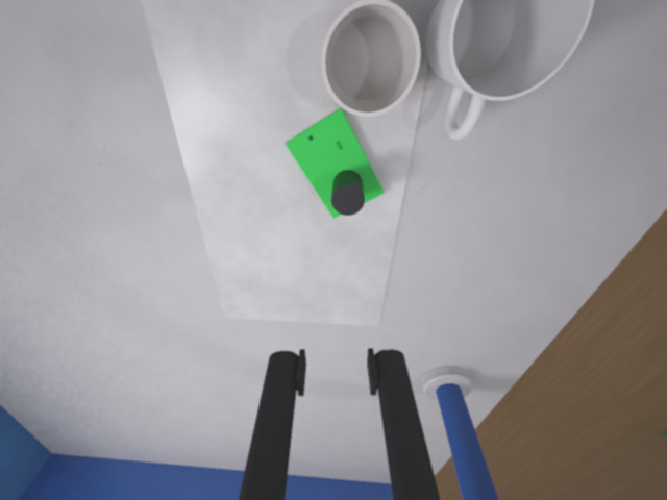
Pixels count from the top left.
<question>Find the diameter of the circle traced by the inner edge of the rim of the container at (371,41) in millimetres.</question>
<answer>66</answer>
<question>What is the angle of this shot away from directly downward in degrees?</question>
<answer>35</answer>
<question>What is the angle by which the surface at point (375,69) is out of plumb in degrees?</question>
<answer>90</answer>
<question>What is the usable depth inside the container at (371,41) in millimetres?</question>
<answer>58</answer>
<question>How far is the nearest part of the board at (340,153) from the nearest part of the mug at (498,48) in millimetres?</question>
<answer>81</answer>
